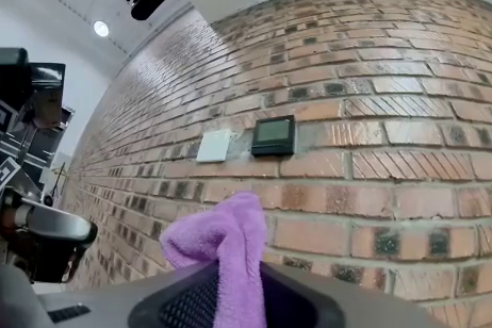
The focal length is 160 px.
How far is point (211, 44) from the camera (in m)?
0.684
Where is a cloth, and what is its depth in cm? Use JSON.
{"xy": [232, 278], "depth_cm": 9.3}
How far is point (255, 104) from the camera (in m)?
0.387
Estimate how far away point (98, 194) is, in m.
0.818
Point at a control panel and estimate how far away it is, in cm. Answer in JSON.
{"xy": [275, 135], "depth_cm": 31.2}
